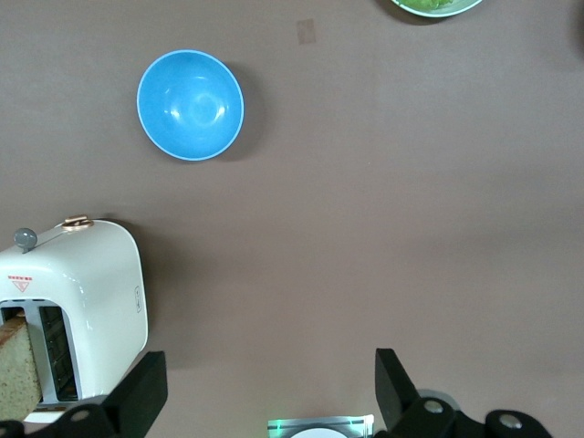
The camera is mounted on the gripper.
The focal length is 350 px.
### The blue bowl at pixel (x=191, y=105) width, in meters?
0.137 m

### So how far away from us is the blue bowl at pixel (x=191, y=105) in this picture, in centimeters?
49.2 cm

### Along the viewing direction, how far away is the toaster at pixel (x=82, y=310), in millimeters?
399 mm

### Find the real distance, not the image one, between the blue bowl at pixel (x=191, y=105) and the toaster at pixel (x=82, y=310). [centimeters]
29.6 cm

